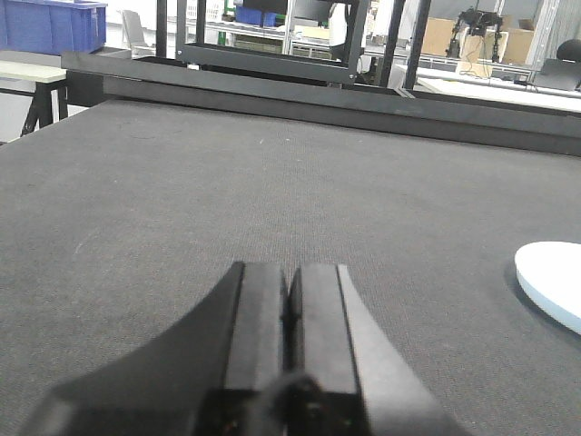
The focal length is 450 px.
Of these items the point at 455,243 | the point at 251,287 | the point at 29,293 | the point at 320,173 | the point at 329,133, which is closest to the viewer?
the point at 251,287

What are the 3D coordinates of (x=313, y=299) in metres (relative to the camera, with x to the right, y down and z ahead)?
(0.007, 0.022, 0.097)

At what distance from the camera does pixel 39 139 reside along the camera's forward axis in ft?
2.168

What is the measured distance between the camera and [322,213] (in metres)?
0.531

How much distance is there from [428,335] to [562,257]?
23.3 cm

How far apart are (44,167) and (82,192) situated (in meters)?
0.095

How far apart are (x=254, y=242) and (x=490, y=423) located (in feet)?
0.812

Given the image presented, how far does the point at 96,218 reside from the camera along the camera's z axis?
17.74 inches

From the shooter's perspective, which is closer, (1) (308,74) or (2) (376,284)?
(2) (376,284)

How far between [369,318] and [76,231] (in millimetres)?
388

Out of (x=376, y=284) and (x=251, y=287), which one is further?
(x=376, y=284)

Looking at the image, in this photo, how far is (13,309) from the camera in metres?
0.309

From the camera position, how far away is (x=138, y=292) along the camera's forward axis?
344 millimetres

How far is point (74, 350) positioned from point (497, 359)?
289 millimetres

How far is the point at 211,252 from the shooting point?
1.359ft

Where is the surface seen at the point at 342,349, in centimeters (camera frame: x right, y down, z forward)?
(1.1, 2.8, 8.2)

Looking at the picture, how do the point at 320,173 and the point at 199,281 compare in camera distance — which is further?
the point at 320,173

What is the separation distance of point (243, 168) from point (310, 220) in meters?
0.174

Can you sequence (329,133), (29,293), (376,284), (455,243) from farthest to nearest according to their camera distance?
1. (329,133)
2. (455,243)
3. (376,284)
4. (29,293)

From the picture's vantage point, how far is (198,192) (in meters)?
0.545

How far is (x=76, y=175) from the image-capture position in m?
0.547

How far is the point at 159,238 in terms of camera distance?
427 millimetres

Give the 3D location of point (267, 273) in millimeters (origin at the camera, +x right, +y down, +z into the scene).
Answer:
(-3, 18, 105)
